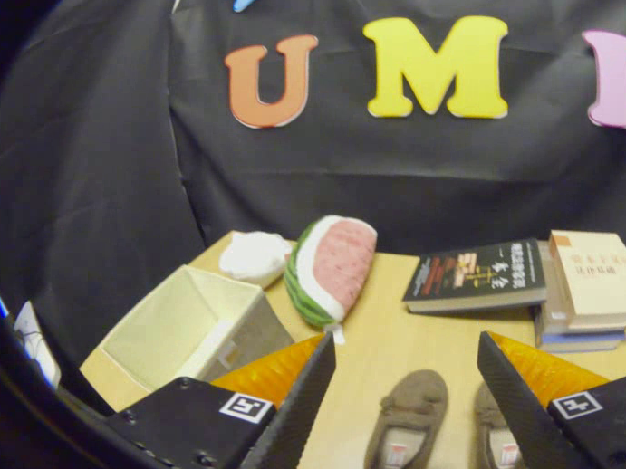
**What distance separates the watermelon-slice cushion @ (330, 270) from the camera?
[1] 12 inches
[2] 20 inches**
2

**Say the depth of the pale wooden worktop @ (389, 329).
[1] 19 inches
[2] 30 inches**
1

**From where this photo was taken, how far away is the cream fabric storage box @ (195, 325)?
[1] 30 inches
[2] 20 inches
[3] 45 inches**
2

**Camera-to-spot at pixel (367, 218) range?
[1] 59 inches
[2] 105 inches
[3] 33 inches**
3

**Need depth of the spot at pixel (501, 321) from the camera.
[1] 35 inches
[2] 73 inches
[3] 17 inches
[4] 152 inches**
3

